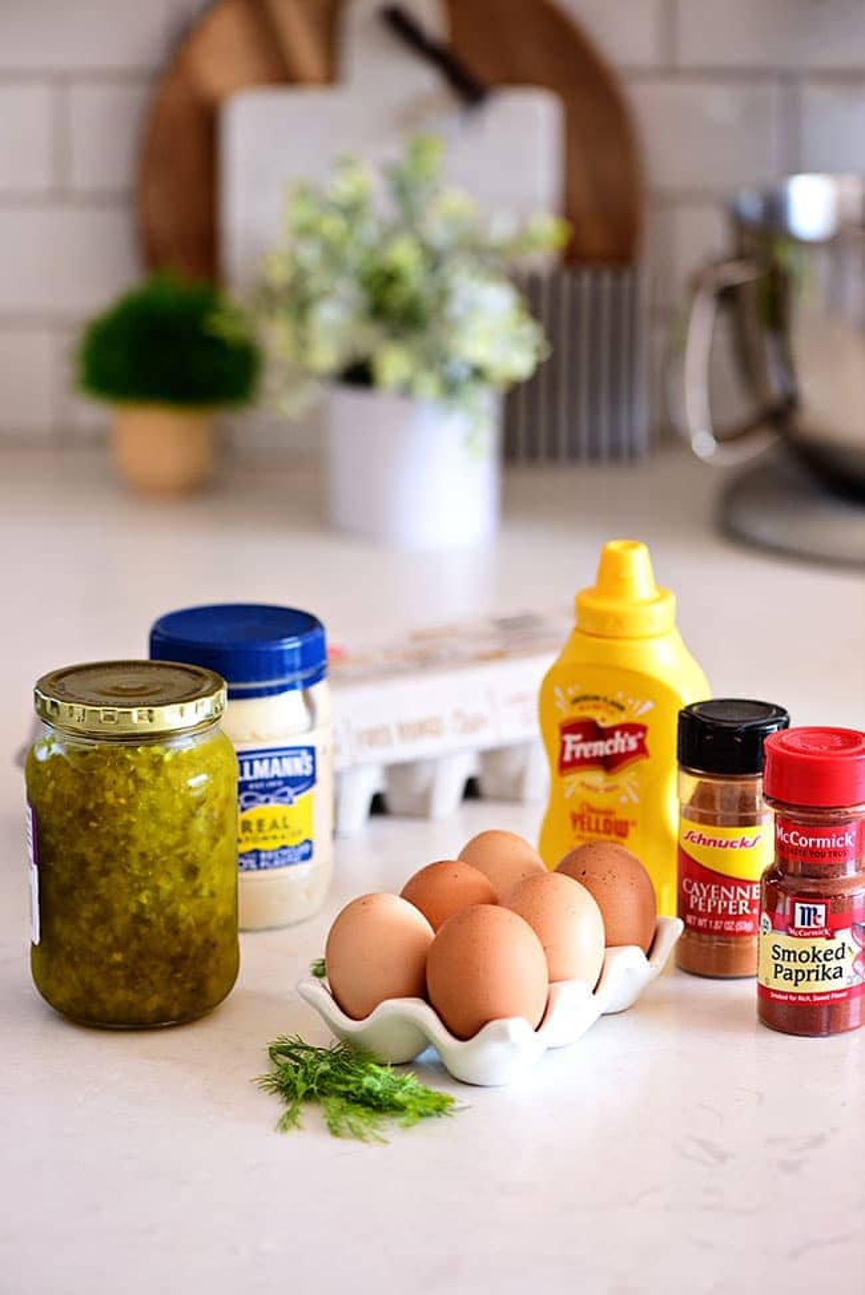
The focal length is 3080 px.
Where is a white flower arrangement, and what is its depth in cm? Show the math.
Location: (399, 286)
Edge pixels: (264, 278), (519, 294)
Span in the image = sqrt((519 - 264)^2 + (294 - 278)^2) = 256 px
True span ≈ 16.7 cm
Distance = focal length * true span / span in the image = 3080 * 16.7 / 256 = 200.9 cm
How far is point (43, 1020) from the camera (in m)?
1.25
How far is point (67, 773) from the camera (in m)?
1.20
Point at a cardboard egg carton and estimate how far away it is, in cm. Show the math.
Location: (441, 717)
Edge pixels: (337, 778), (571, 626)
Span in the image = sqrt((571 - 337)^2 + (778 - 626)^2) = 279 px
True span ≈ 13.6 cm
Distance = focal length * true span / span in the image = 3080 * 13.6 / 279 = 150.1 cm
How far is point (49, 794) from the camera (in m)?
1.21
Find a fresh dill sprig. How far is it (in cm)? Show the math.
Location: (346, 1089)
Edge pixels: (269, 1070), (450, 1113)
Span in the image = sqrt((450 - 269)^2 + (1113 - 1070)^2) = 186 px
True span ≈ 7.1 cm
Distance = focal length * true span / span in the image = 3080 * 7.1 / 186 = 117.6 cm
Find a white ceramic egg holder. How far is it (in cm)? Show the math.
Location: (501, 1037)
Edge pixels: (338, 1037), (663, 968)
Span in the image = sqrt((663 - 338)^2 + (1037 - 968)^2) = 332 px
True span ≈ 12.9 cm
Distance = focal length * true span / span in the image = 3080 * 12.9 / 332 = 119.7 cm
